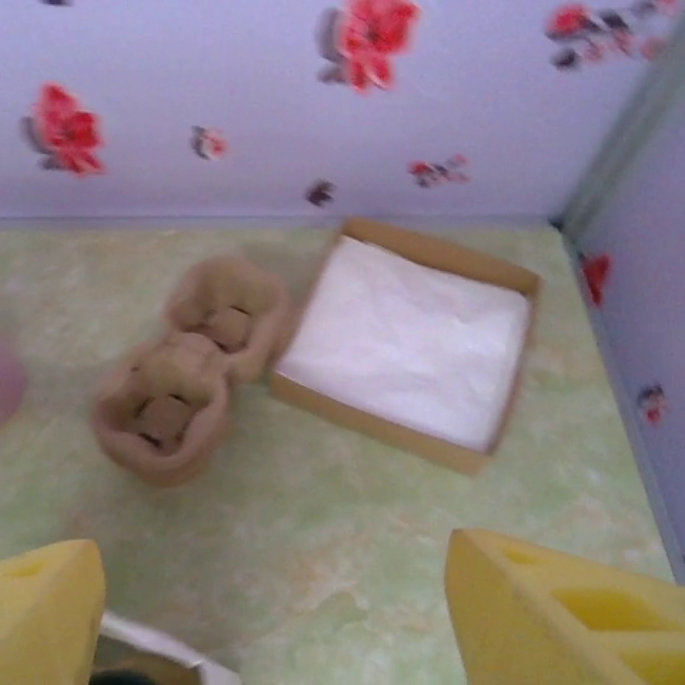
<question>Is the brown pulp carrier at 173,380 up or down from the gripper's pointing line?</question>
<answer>Down</answer>
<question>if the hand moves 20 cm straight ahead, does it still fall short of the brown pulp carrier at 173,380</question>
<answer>Yes</answer>
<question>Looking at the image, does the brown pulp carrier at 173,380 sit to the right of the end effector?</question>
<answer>No</answer>
